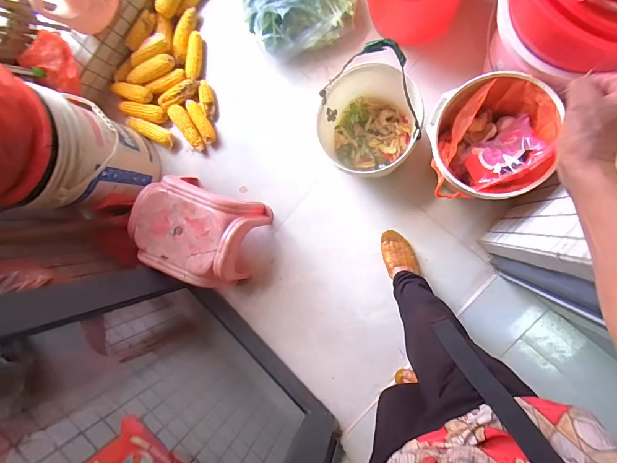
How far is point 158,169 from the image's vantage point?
4.098 feet

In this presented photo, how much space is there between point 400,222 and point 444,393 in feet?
2.073

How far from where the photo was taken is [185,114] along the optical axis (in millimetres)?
1195

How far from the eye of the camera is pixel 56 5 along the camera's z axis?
1063 mm

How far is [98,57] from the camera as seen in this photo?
45.88 inches

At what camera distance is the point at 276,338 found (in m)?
1.172

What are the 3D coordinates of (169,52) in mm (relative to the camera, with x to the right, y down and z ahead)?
(-460, -597, 1192)

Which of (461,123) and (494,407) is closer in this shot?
(494,407)

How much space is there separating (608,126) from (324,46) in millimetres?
941

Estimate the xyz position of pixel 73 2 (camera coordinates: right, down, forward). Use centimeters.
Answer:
(-70.0, -68.4, 108.2)

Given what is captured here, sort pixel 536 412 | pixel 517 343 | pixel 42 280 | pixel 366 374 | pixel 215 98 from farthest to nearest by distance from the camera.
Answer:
pixel 215 98 > pixel 366 374 > pixel 517 343 > pixel 42 280 > pixel 536 412

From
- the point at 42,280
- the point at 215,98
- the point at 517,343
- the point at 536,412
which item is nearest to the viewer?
the point at 536,412

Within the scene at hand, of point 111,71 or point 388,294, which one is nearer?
point 388,294

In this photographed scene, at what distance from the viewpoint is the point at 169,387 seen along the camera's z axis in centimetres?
97.3

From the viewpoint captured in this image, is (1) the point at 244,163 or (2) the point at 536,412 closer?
(2) the point at 536,412

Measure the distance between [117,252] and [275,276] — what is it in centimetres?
63.6

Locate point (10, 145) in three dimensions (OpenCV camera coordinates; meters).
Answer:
(-0.650, -0.188, 0.795)

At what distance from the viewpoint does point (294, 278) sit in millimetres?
1186

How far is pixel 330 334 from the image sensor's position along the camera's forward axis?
3.779ft

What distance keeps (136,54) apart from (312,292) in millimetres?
1010

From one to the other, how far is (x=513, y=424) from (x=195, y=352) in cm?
96.7

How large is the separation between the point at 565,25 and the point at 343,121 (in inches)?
22.44

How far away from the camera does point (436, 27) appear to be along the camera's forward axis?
1.083m
